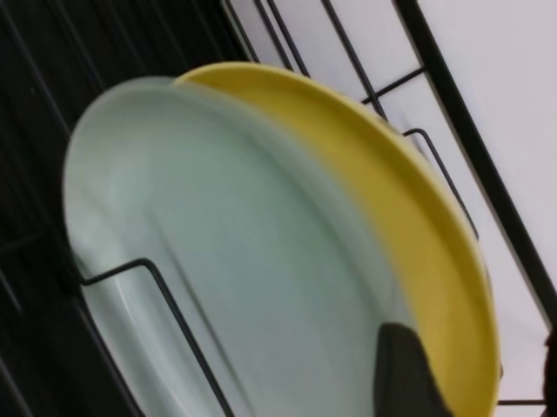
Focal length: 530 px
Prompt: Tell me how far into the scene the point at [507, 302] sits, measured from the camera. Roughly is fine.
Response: The point at [507, 302] is at a depth of 36 cm.

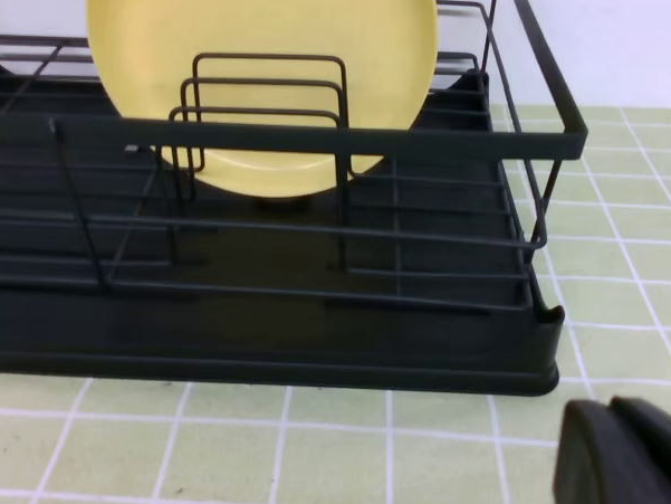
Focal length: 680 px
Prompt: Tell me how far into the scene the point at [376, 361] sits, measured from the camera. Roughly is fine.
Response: The point at [376, 361] is at a depth of 34 cm.

